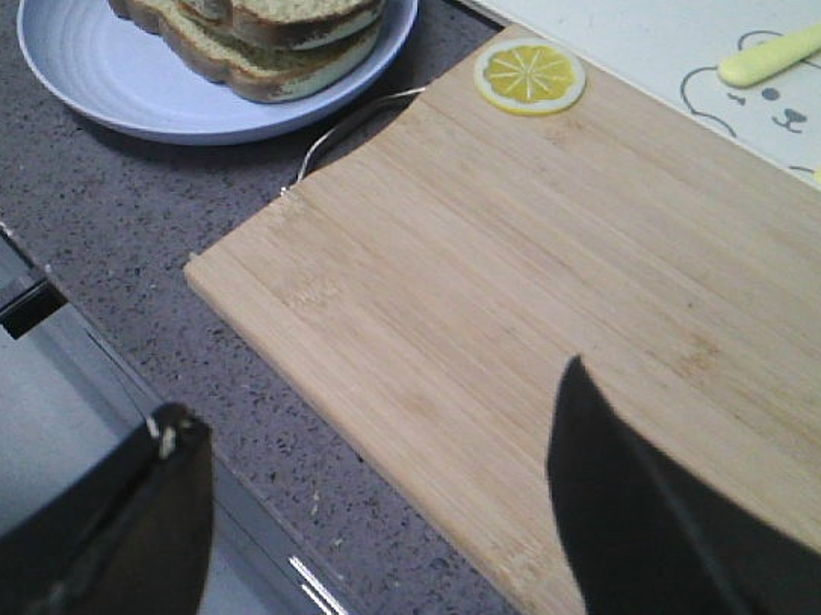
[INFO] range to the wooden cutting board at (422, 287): 32.5 cm
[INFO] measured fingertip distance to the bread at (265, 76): 30.9 cm
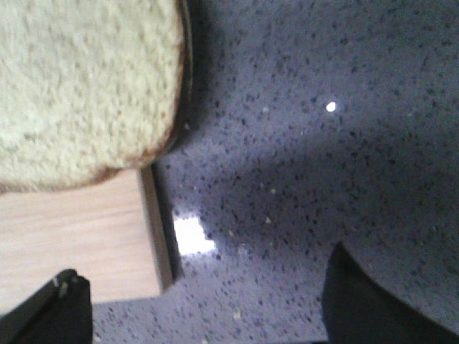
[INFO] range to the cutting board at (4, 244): 20.8 cm
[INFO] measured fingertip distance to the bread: 11.0 cm
